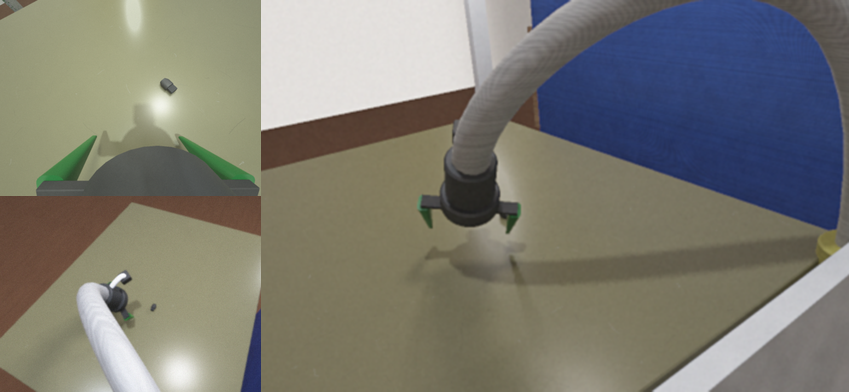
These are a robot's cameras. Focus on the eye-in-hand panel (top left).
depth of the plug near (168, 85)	164 millimeters.
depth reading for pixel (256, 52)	175 millimeters.
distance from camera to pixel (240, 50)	181 millimeters.
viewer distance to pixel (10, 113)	211 millimeters.
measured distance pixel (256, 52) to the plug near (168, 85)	173 millimeters.
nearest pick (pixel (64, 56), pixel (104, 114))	Pixel (104, 114).
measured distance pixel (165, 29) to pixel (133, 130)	238 millimeters.
